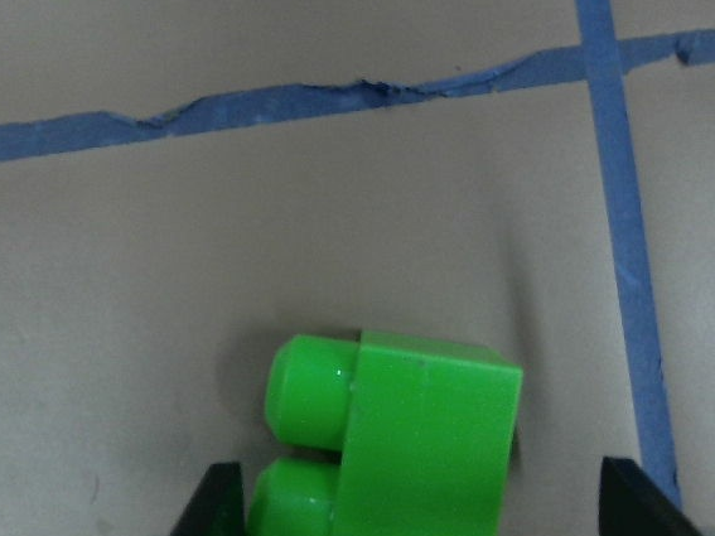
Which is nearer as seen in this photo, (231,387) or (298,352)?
(298,352)

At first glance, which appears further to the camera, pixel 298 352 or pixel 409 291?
pixel 409 291

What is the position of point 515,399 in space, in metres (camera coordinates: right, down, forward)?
(0.037, 0.031, 0.136)

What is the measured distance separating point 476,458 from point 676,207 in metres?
0.094

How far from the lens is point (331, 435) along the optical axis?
0.460 ft

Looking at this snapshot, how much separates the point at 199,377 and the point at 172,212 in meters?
0.047

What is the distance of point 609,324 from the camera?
0.546 ft

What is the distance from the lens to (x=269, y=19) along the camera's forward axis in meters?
0.165

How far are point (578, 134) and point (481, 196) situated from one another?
33 mm

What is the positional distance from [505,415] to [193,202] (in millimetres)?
100

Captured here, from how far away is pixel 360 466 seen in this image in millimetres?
135

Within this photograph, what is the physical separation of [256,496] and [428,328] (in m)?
0.063

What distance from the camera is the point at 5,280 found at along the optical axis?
0.166 m

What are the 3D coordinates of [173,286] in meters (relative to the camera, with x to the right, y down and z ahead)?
(-0.051, 0.005, 0.166)

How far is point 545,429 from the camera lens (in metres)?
0.167

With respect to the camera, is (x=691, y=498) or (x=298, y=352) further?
(x=691, y=498)

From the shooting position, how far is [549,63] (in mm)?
165

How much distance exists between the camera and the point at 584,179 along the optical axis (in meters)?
0.166

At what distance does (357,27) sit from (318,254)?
65mm

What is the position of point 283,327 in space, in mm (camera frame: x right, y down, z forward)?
(-21, 17, 166)

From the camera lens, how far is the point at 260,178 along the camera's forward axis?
0.165 metres
